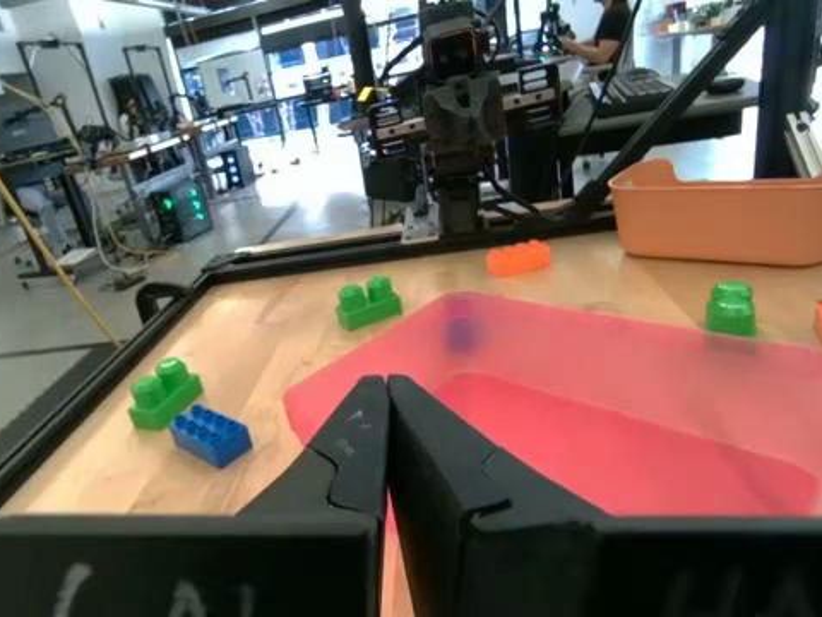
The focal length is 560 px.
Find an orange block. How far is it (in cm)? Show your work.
Location: (511, 259)
Edges: (486, 266), (550, 251)
Apparent span = √((550 - 486)² + (266 - 251)²) = 66 px
Physical span ≈ 7.3 cm
Distance = focal length × physical span / apparent span = 560 × 7.3 / 66 = 61.9 cm
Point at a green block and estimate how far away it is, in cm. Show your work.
Location: (165, 393)
Edges: (134, 421), (186, 372)
Apparent span = √((186 - 134)² + (421 - 372)²) = 71 px
Physical span ≈ 6.0 cm
Distance = focal length × physical span / apparent span = 560 × 6.0 / 71 = 47.3 cm
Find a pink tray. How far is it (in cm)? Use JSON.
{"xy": [679, 420], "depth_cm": 34.0}
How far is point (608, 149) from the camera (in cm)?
105.7
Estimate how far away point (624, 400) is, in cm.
36.3
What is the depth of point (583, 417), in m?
0.37
